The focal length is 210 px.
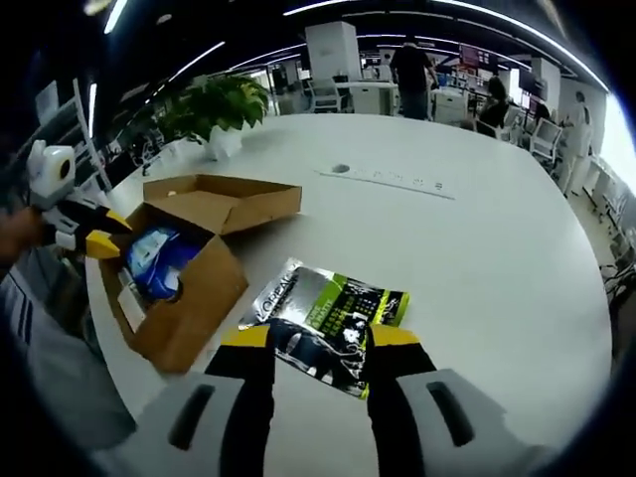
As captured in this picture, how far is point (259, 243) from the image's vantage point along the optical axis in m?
0.308

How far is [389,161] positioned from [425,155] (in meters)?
0.117

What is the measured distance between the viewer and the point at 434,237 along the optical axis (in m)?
0.268

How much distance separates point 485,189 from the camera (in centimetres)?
33.5

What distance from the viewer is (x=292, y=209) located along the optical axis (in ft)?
0.996

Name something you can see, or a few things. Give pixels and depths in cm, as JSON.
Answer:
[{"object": "plant", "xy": [219, 109], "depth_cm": 50.1}, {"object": "small round port", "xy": [341, 169], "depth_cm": 44.4}, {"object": "box", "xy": [189, 287], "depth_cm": 17.1}, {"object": "white table", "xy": [478, 238], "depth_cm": 25.0}]

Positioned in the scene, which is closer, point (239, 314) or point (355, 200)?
point (239, 314)

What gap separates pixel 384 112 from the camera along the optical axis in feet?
8.575

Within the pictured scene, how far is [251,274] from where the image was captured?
268 millimetres

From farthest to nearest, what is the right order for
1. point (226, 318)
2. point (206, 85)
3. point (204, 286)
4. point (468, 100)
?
point (468, 100) > point (206, 85) > point (226, 318) > point (204, 286)

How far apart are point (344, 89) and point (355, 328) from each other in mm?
3435

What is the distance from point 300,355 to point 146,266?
0.264 meters

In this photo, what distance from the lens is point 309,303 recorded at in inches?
8.89

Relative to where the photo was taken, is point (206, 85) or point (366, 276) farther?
point (206, 85)

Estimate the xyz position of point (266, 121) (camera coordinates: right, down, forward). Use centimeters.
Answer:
(-28.4, -62.3, 100.4)

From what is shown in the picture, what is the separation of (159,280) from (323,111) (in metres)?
3.378

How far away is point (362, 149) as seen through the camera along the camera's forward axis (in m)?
0.517

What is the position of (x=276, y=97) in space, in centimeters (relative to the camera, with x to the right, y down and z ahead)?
(-111.2, -365.2, 462.6)
